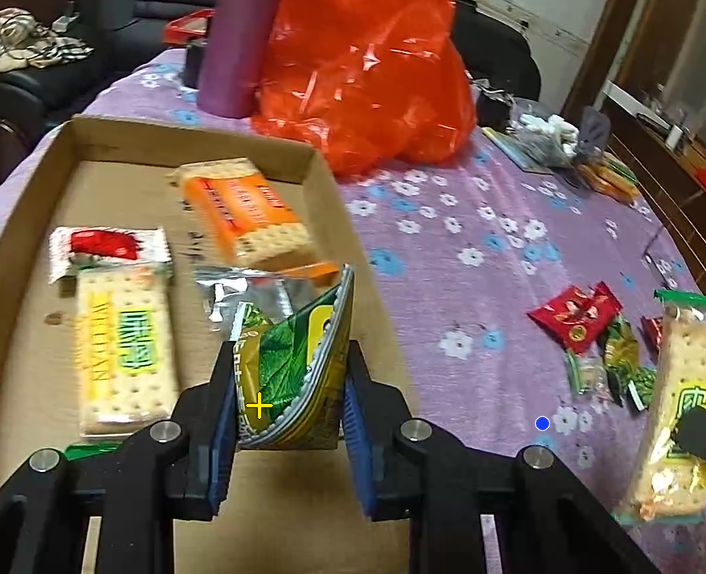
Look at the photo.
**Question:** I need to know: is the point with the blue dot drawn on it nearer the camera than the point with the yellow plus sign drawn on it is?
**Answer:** no

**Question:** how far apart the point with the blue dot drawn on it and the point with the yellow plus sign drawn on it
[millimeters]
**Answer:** 223

